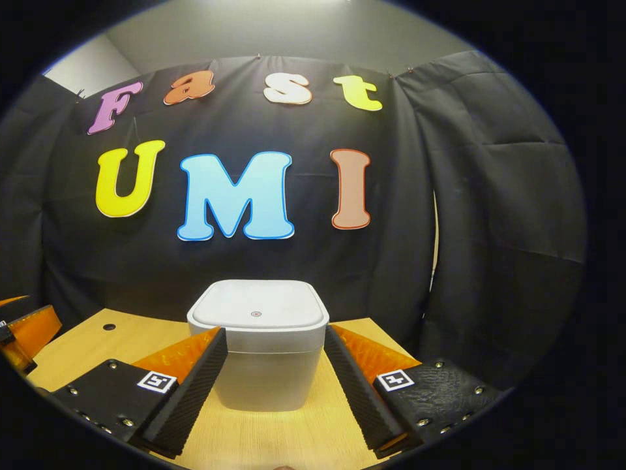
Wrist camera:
the surface at (385, 138) observed depth (metres) ... 0.683
depth to the surface at (387, 226) (metres) ... 0.718
the surface at (325, 267) distance from viewpoint (metres) ... 0.670
